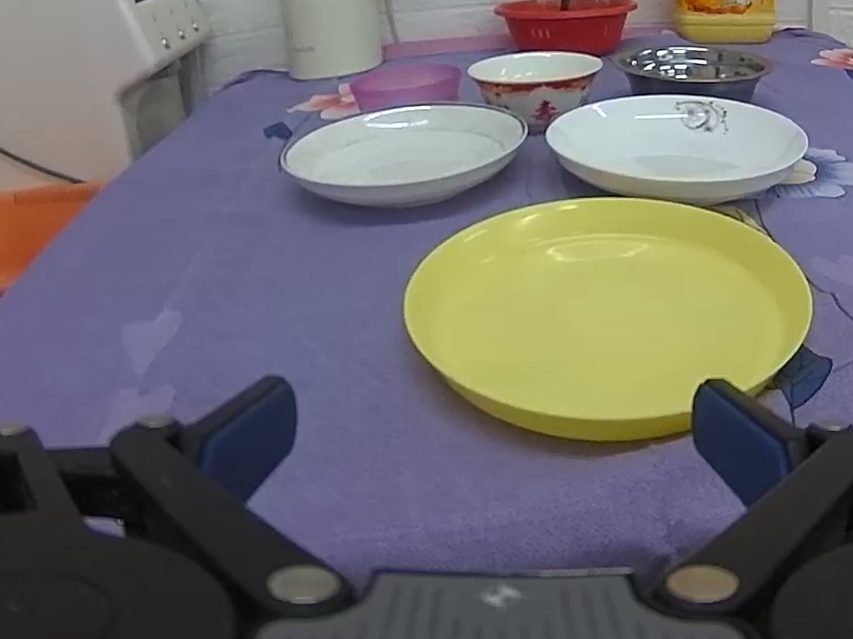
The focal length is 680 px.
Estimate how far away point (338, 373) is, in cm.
28.1
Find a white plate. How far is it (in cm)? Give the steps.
Location: (417, 156)
Endpoints: (282, 168), (518, 147)
Size in the image = sqrt((518 - 282)**2 + (168 - 147)**2) = 237 px
Physical size ~ 16.5 cm
Depth = focal length * physical size / size in the image = 680 * 16.5 / 237 = 47.3 cm
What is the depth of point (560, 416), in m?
0.23
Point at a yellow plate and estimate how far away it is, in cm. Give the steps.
Location: (568, 316)
Endpoints: (405, 319), (809, 319)
Size in the image = 809 - 405 = 404 px
Physical size ~ 17.2 cm
Depth = focal length * physical size / size in the image = 680 * 17.2 / 404 = 29.0 cm
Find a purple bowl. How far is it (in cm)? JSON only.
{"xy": [417, 90], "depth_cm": 55.7}
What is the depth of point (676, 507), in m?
0.20
